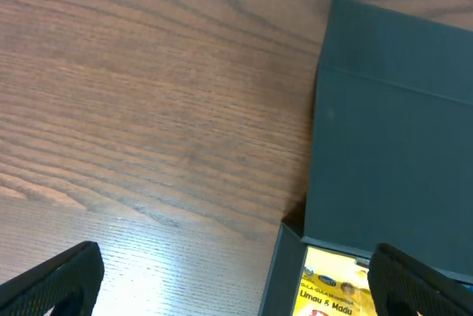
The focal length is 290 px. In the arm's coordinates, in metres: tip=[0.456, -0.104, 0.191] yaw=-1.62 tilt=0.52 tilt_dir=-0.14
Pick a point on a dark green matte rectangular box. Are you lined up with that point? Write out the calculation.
Dark green matte rectangular box: at (413, 185)
Going straight down, the gripper lands at: (221, 200)
Error right in the image: about 0.163 m
Error up in the image: about 0.019 m
Image right, in the arm's axes = (cos(yaw), sin(yaw)) = (cos(-1.62), sin(-1.62)) = (-0.049, -0.999)
Image up, in the arm's axes = (-sin(yaw), cos(yaw)) = (0.999, -0.049)
Move = error right * image right + error up * image up = 0.163 * (-0.049, -0.999) + 0.019 * (0.999, -0.049) = (0.011, -0.164) m
New position = tip + move = (0.456, -0.104) + (0.011, -0.164) = (0.467, -0.268) m
Length of the move = sqrt(0.011^2 + (-0.164)^2) = 0.164 m
Lined up (within 0.02 m)? 0.164 >= 0.02, so no
